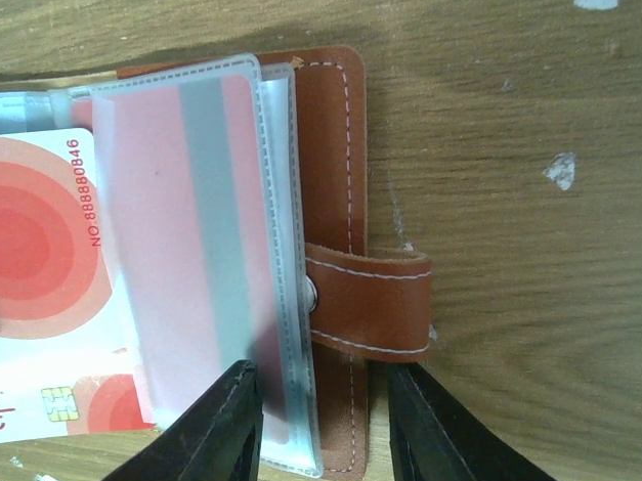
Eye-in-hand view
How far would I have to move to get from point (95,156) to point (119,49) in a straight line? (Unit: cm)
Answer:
That's roughly 3 centimeters.
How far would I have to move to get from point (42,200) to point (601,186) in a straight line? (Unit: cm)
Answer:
That's roughly 13 centimeters.
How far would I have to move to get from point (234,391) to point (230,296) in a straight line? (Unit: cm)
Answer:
That's roughly 2 centimeters.
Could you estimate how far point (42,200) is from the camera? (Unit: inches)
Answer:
I'd estimate 4 inches.
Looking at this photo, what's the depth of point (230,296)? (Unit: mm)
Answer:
Maybe 90 millimeters.
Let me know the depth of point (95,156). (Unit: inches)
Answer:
Somewhere near 4 inches.
